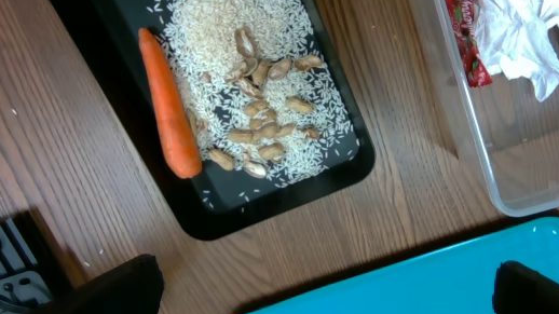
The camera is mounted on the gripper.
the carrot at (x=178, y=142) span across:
2.3 centimeters
